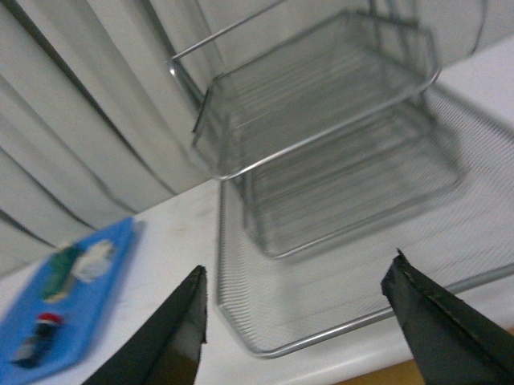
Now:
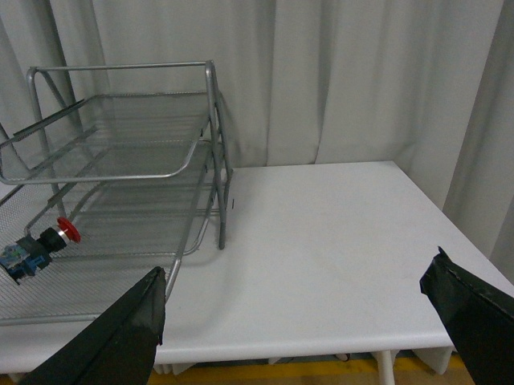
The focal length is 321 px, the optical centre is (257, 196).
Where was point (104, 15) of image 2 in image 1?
[104, 42]
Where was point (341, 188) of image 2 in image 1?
hidden
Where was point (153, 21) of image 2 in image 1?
[151, 24]
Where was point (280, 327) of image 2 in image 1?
hidden
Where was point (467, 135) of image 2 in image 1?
out of view
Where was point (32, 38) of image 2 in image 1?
[53, 98]
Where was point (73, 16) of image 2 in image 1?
[77, 58]
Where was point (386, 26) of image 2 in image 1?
out of view
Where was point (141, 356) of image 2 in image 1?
on the gripper
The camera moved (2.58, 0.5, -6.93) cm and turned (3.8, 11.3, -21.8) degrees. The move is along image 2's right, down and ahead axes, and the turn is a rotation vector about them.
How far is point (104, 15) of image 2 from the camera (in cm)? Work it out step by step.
Same point in image 1: (104, 42)
Lens distortion: small
Corrected for the turn = (104, 42) rotated by (-3.8, -11.3, 21.8) degrees = (99, -7)
Parallax in y = -7 - 15 = -22 px
Pixels from centre = -7 - 196 = -203 px
Depth = (focal length * move down - pixels from centre * move ahead) / parallax = (321 * 0.5 - (-203) * (-6.93)) / (-22) = (160.5 - 1406.79) / (-22) = -1246.29 / (-22) = 56.6 cm
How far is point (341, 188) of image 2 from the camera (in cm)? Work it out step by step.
Same point in image 1: hidden, so can't triangulate
Estimated depth ≈ 66.5 cm
